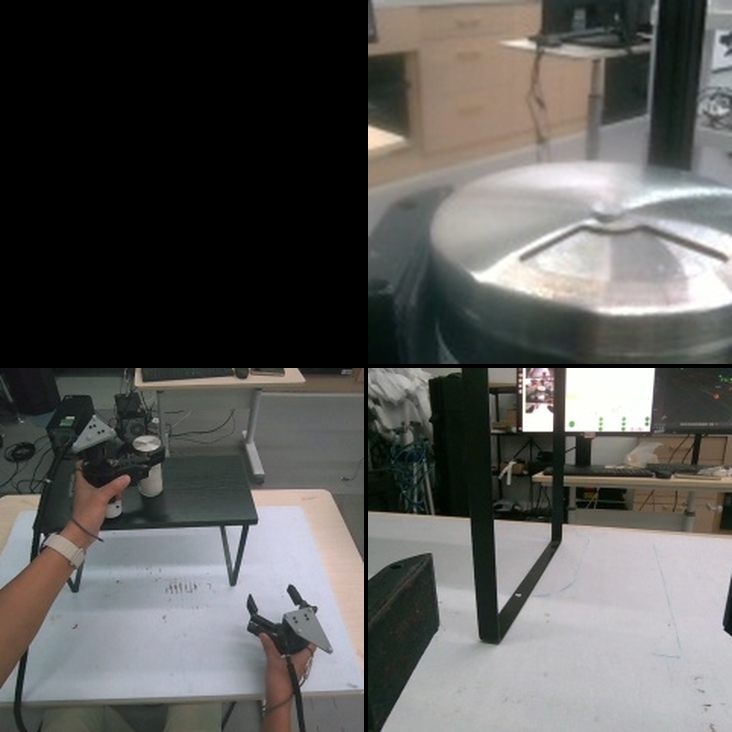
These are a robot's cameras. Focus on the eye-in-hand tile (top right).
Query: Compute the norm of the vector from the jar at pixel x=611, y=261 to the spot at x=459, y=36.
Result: 281.1 cm
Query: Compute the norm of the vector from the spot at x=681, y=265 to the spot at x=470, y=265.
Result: 2.7 cm
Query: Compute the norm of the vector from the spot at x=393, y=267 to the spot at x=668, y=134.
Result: 129.2 cm
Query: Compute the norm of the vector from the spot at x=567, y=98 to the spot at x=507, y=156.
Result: 43.5 cm
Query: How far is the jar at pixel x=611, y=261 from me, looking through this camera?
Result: 7.5 cm
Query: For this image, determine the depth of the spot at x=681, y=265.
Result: 7.5 cm
